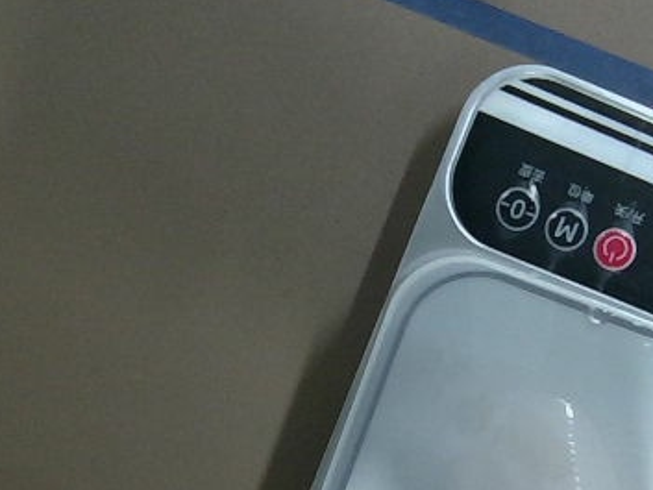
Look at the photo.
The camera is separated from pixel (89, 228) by 26.0 cm.
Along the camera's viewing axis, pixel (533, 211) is 23.2 cm out.
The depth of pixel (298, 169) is 25.6 cm.
